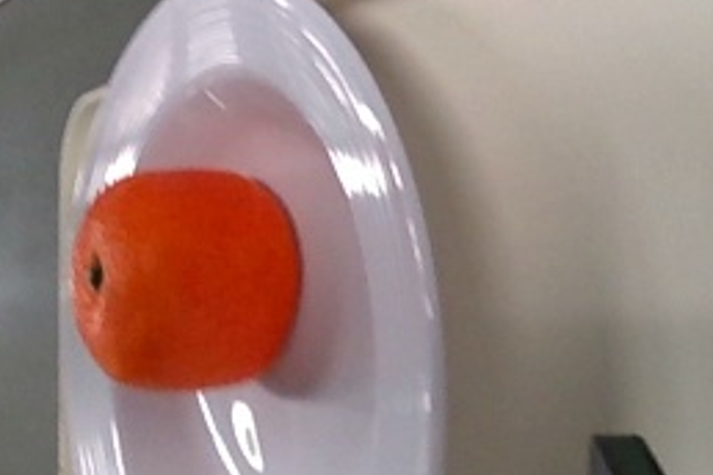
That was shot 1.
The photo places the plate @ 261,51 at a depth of 0.310 m.
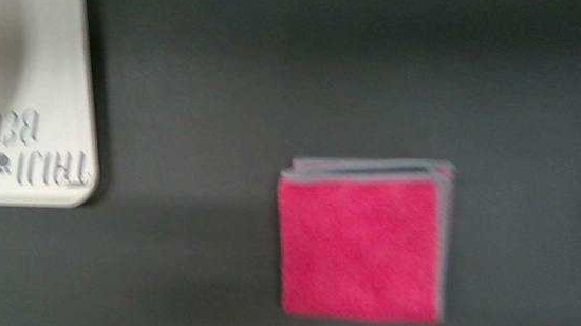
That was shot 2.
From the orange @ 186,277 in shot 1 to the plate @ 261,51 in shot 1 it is 0.068 m.
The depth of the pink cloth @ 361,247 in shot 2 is 0.310 m.
